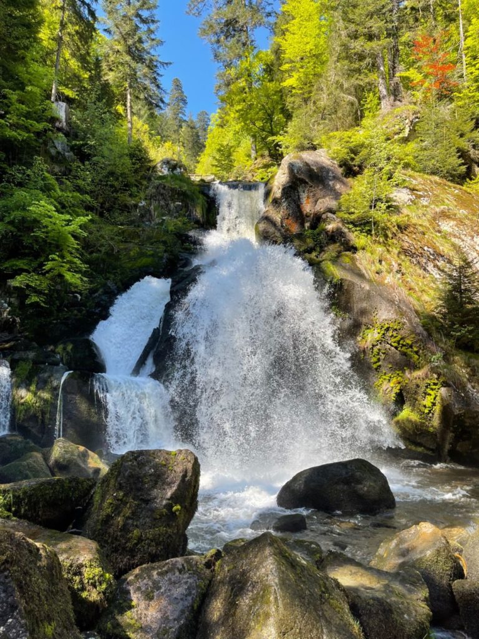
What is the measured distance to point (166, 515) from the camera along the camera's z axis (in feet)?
14.0

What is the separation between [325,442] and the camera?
11.0m

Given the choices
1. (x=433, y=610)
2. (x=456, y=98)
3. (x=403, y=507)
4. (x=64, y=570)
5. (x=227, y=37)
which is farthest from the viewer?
(x=227, y=37)

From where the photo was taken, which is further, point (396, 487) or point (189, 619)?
point (396, 487)

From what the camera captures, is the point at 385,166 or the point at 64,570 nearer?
the point at 64,570

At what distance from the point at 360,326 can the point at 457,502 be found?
598 cm

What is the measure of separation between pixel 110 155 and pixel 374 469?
2051 cm

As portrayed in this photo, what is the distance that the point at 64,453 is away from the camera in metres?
8.23

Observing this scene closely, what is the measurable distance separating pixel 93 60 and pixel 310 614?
34.2 m

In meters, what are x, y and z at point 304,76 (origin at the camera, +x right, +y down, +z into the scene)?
(4.34, -16.33, 24.61)

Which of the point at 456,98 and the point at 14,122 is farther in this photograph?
the point at 456,98

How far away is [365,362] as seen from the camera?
12109 mm

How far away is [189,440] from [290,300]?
6119 millimetres

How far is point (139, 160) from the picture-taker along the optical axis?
24.4 metres

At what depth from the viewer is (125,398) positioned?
11625 millimetres

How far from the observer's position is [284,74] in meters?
27.7

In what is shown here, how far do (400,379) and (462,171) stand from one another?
11.4 meters

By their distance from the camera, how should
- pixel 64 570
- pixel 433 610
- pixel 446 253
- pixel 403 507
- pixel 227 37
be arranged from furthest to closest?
1. pixel 227 37
2. pixel 446 253
3. pixel 403 507
4. pixel 433 610
5. pixel 64 570

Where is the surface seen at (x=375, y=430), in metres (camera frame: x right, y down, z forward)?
(4.15, 3.39, 11.14)

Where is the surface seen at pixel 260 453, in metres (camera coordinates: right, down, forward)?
(0.62, 3.96, 10.79)

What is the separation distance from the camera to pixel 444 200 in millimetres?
14945

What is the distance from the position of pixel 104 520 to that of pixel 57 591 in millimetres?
1645

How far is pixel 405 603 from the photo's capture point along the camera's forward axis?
12.0 feet
